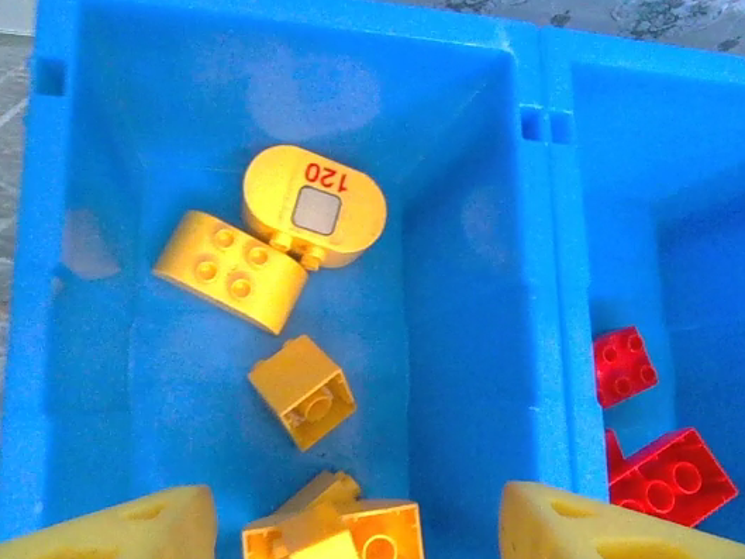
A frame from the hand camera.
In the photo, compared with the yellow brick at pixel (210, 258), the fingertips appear lower.
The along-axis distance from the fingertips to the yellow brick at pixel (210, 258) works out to 15 cm.
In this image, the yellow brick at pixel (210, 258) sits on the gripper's left.
